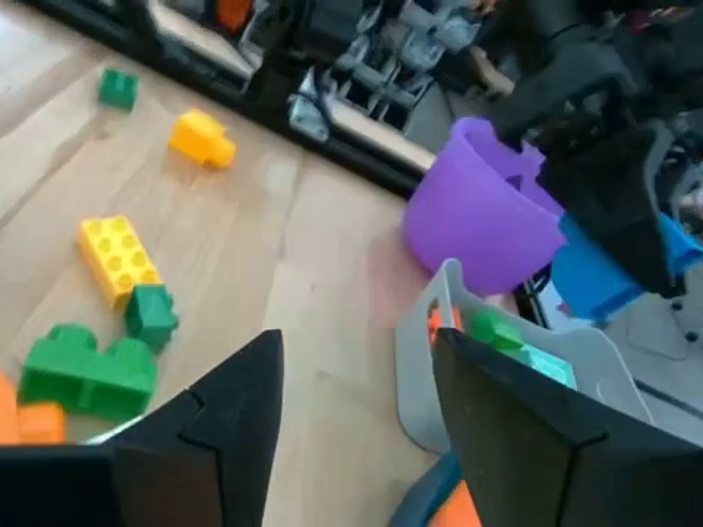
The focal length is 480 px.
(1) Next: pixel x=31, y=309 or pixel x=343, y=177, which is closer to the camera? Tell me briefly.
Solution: Between pixel x=343, y=177 and pixel x=31, y=309, the nearer to the camera turns out to be pixel x=31, y=309.
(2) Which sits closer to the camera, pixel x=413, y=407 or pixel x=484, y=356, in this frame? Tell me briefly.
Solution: Of pixel x=484, y=356 and pixel x=413, y=407, the one nearer the lens is pixel x=484, y=356.
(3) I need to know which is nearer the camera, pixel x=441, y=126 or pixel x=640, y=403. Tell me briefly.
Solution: Looking at pixel x=441, y=126 and pixel x=640, y=403, what sits nearer the lens is pixel x=640, y=403.
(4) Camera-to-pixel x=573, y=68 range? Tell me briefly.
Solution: Relative to the camera, pixel x=573, y=68 sits at a depth of 22.2 cm.
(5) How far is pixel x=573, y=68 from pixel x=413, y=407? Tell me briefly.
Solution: Straight-line distance, pixel x=573, y=68 to pixel x=413, y=407: 23.8 cm.
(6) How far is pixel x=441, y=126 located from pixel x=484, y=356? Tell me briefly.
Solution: From pixel x=441, y=126 to pixel x=484, y=356 it is 350.2 cm.
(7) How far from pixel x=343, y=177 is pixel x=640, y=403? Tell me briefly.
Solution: A straight line from pixel x=640, y=403 to pixel x=343, y=177 would be 37.0 cm long.
